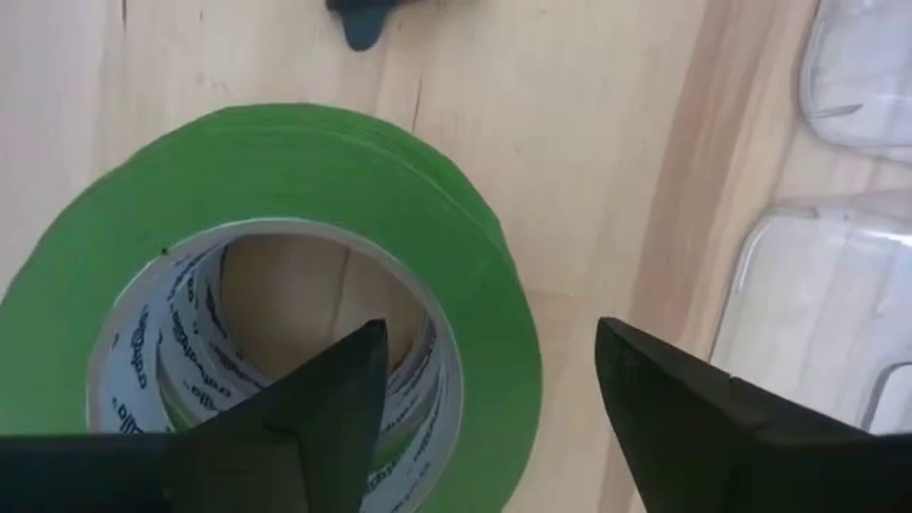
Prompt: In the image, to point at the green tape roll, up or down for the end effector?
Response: up

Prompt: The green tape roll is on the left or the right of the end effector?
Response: left

